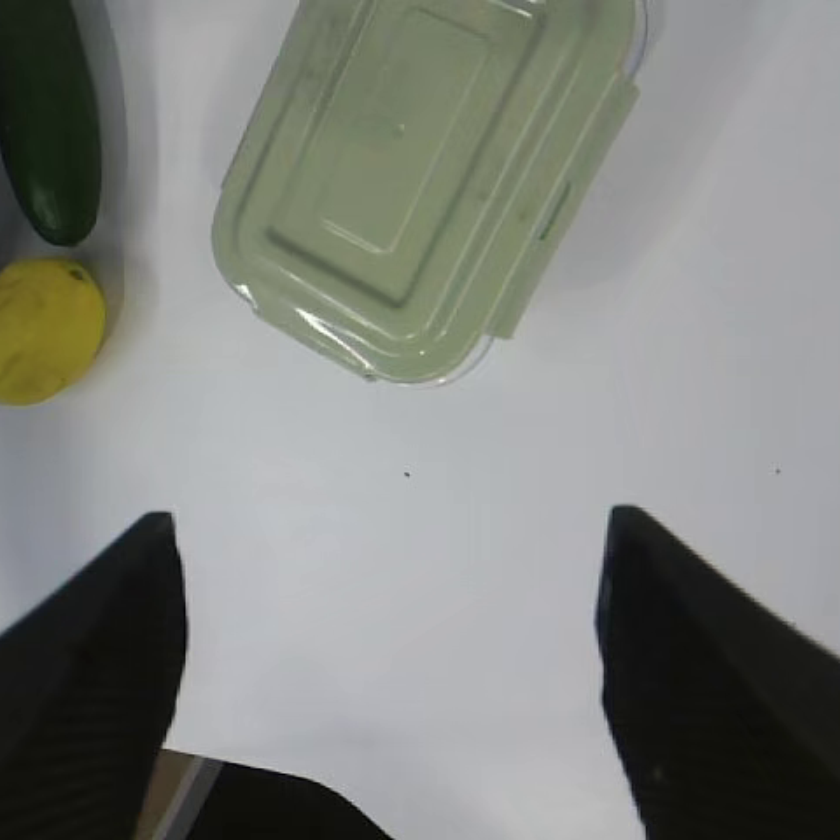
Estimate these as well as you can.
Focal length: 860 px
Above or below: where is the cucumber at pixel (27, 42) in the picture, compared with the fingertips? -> above
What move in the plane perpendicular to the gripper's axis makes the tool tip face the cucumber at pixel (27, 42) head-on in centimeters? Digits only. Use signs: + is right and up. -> [-13.1, 5.7]
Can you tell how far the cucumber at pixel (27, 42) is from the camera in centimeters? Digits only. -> 33.0
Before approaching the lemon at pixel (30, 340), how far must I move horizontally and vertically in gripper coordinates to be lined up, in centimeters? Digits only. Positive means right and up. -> [-13.2, -4.7]
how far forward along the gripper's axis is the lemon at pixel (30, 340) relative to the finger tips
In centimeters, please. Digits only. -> 21.3
